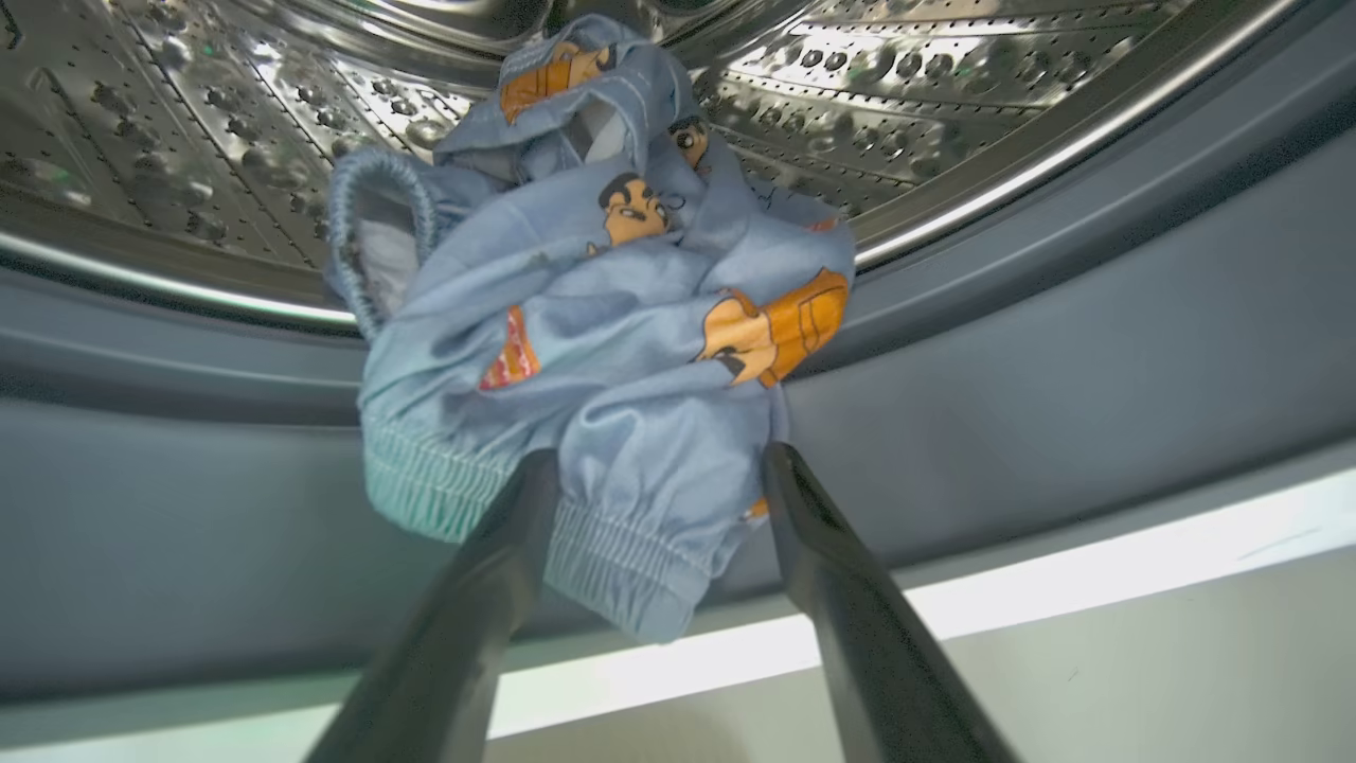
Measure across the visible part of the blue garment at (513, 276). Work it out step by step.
Actual size ≈ 12.4 cm
Edge pixels: (332, 191), (784, 405)
Size in the image = sqrt((784 - 332)^2 + (405 - 191)^2) = 500 px
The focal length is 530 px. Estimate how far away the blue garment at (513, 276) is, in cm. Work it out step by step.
Distance from the camera = focal length * actual size / size in the image = 530 * 12.4 / 500 = 13.1 cm
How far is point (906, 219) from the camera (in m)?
0.149
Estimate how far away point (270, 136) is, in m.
0.267
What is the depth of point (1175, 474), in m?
0.091
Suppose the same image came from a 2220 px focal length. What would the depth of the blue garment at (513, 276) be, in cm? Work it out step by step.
Distance from the camera = focal length * actual size / size in the image = 2220 * 12.4 / 500 = 55.1 cm
